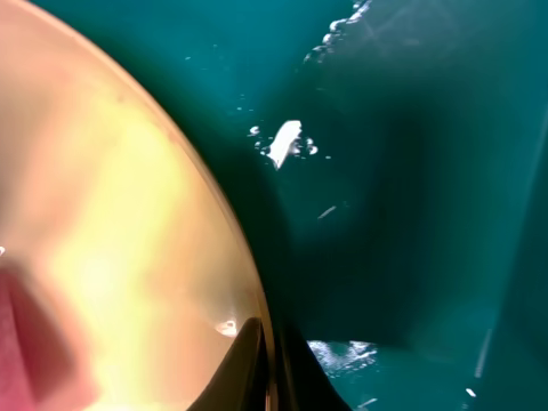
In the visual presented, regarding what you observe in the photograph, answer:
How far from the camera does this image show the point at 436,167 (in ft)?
0.271

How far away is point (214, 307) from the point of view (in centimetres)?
10.1

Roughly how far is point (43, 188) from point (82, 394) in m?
0.065

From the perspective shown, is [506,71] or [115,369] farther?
[115,369]

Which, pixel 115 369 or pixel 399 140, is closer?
pixel 399 140

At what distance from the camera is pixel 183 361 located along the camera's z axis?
10.6cm

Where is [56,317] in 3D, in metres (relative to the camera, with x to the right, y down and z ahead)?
(-0.067, 0.035, 0.112)

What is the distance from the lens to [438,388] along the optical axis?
0.313ft

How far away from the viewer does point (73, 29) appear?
9.2 centimetres

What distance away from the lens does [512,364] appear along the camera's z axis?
0.086 m

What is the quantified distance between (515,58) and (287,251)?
64 mm

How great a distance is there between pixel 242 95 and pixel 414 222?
5.0 cm

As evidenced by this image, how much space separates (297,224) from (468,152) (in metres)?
0.041

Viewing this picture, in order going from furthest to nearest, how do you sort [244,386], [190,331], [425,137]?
1. [190,331]
2. [425,137]
3. [244,386]

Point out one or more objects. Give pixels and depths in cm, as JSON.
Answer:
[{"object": "tray floor", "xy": [421, 171], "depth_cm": 8.3}]

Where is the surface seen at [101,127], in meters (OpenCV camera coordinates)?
(-0.045, -0.021, 0.096)

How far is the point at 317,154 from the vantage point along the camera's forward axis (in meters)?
0.087

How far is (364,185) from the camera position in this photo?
0.086 meters
